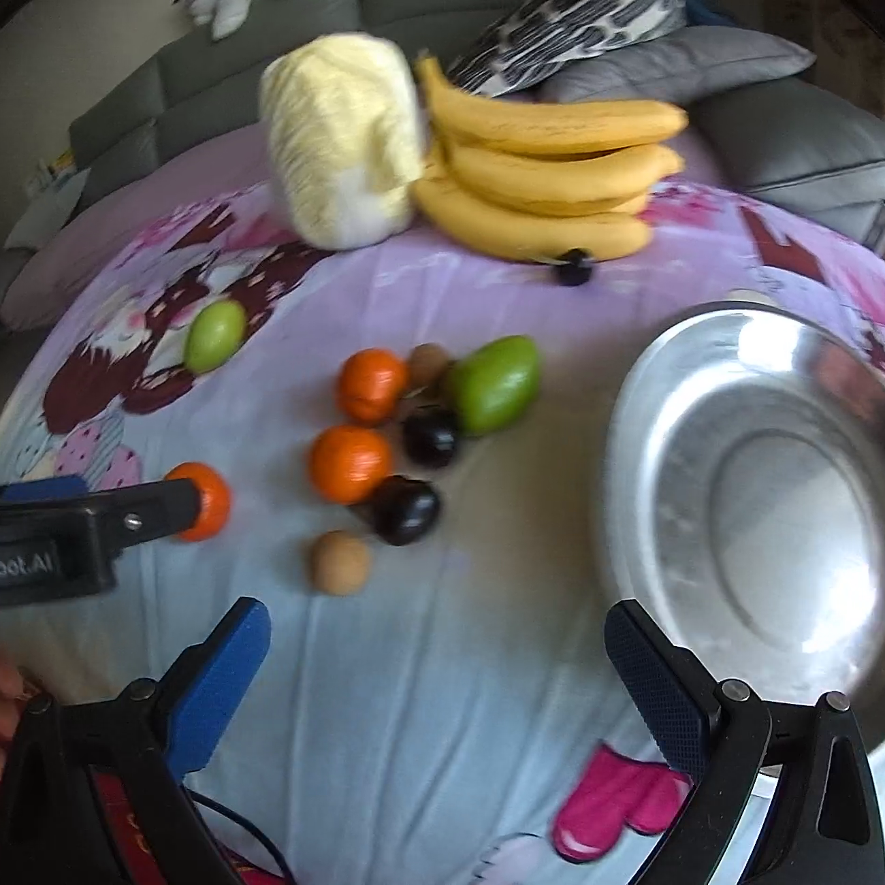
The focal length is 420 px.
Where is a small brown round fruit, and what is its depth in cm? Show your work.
Location: (341, 560)
Opposite edges: (340, 530), (340, 595)
Size in pixels = 595 - 530 = 65 px
Real size ≈ 2.6 cm
Distance from the camera = focal length · real size / size in pixels = 420 · 2.6 / 65 = 16.8 cm
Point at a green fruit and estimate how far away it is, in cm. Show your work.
Location: (492, 385)
Opposite edges: (480, 349), (515, 420)
Size in pixels = √((515 - 480)² + (420 - 349)²) = 79 px
Real size ≈ 3.6 cm
Distance from the camera = focal length · real size / size in pixels = 420 · 3.6 / 79 = 19.1 cm
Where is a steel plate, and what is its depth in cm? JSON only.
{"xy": [772, 515], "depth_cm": 15.0}
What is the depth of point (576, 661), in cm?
13.9
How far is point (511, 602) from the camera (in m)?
0.15
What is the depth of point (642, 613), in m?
0.09
